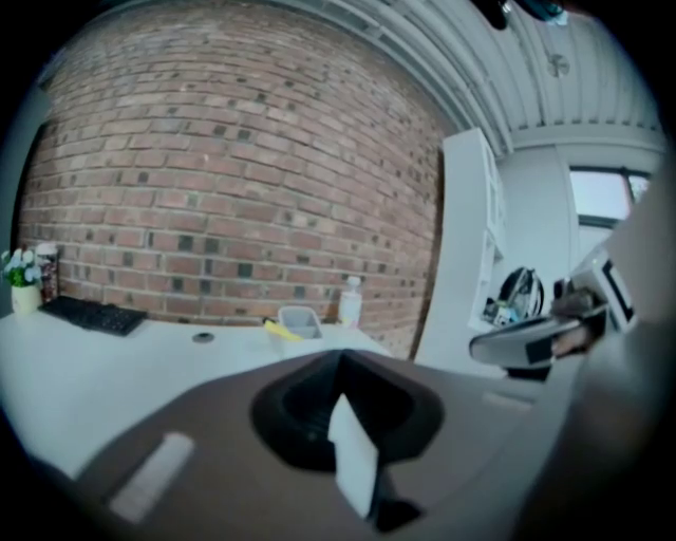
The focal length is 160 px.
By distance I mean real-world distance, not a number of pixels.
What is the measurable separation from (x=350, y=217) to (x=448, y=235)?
0.608 m

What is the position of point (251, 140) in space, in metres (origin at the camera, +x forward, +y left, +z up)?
(0.364, 0.261, 0.393)

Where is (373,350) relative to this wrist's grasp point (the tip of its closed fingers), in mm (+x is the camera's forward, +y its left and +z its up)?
(299, -88, -168)

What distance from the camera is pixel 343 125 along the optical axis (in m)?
0.497

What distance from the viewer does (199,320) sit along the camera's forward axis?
36.4 cm

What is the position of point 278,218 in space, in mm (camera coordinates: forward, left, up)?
(446, 181, 157)

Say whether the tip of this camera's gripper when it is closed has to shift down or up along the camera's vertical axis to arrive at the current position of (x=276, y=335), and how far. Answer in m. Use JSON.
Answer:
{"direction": "down", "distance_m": 0.129}

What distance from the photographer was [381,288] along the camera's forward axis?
700 mm

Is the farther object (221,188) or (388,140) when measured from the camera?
(388,140)

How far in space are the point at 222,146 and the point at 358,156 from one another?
1.569 ft

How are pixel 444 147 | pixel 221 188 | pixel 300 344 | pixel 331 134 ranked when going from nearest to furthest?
1. pixel 300 344
2. pixel 221 188
3. pixel 331 134
4. pixel 444 147

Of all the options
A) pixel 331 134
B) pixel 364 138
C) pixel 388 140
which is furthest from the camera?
pixel 388 140

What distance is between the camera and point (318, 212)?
0.506 metres

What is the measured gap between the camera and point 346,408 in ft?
0.709

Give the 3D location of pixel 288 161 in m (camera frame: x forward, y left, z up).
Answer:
(0.431, 0.157, 0.344)

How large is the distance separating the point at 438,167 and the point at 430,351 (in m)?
1.170

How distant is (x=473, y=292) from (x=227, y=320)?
102.3 cm

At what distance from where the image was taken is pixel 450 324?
0.723 metres

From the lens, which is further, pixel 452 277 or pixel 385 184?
pixel 452 277

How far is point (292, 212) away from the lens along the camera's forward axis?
46.5cm

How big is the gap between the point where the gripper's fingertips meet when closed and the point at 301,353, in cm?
24.9

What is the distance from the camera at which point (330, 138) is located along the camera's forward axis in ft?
1.580

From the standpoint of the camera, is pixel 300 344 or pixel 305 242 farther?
pixel 305 242

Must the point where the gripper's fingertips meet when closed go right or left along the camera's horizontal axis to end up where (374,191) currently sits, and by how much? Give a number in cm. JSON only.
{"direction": "right", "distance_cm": 13.9}

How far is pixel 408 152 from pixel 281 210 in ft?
2.410

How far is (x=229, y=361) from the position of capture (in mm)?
265

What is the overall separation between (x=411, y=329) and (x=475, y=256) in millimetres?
544
